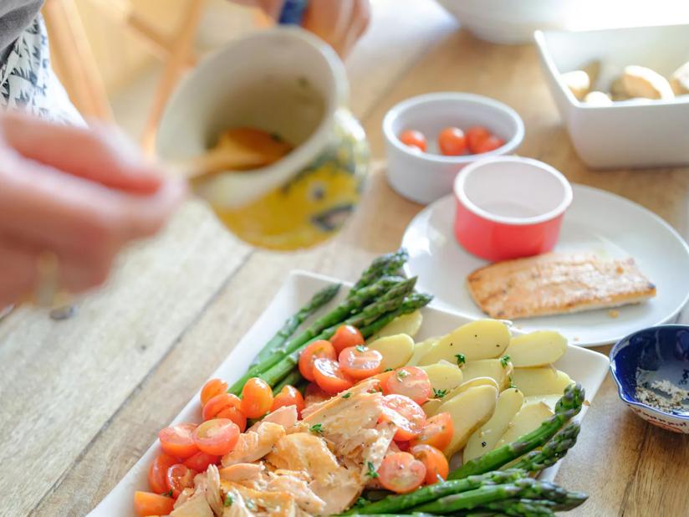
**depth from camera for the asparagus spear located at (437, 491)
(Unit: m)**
Around 0.79 m.

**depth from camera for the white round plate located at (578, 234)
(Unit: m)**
Around 1.03 m.

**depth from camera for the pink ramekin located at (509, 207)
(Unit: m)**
Around 1.04 m.

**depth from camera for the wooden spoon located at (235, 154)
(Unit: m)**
Around 0.73 m.

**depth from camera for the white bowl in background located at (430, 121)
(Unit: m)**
Around 1.12 m.

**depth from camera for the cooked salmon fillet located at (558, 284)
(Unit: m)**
Around 0.96 m.

